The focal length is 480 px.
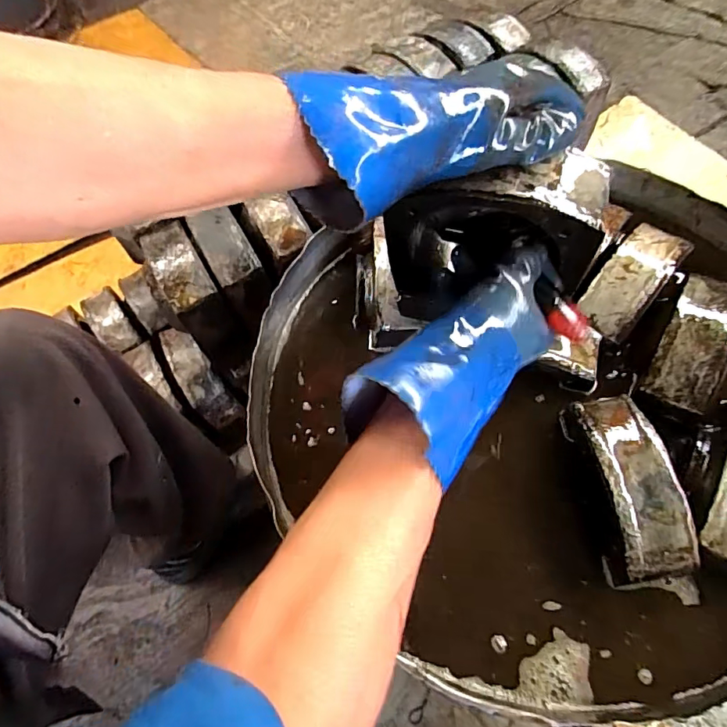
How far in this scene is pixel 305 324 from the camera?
0.58 meters

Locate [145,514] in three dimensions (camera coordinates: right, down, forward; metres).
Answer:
(-0.241, 0.167, 0.535)

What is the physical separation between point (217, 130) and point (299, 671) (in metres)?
0.27

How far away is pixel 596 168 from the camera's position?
13.43 inches

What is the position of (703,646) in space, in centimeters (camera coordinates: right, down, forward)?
(27.0, 22.5, 38.4)

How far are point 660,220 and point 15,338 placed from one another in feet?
2.27

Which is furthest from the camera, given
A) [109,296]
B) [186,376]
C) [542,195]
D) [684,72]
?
[684,72]

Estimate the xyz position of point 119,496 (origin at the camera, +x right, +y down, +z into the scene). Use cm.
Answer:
(-26.4, 14.4, 52.3)

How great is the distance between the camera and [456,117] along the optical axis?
30.0 cm

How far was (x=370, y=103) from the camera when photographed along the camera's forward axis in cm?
27.6

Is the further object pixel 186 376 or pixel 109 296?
pixel 109 296

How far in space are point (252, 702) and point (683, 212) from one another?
648 millimetres

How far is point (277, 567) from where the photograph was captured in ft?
0.87

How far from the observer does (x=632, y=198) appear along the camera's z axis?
59.8cm

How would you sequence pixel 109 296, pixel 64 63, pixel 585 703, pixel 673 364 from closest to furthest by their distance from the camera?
pixel 64 63
pixel 585 703
pixel 673 364
pixel 109 296

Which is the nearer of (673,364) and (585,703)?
(585,703)

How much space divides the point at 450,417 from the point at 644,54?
1.56 meters

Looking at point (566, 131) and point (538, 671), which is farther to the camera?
point (538, 671)

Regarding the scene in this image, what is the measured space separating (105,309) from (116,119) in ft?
2.22

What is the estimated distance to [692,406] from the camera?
45.2cm

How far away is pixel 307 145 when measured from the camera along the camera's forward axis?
28.4cm

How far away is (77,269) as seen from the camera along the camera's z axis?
3.661 ft

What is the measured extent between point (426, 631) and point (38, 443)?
13.74 inches
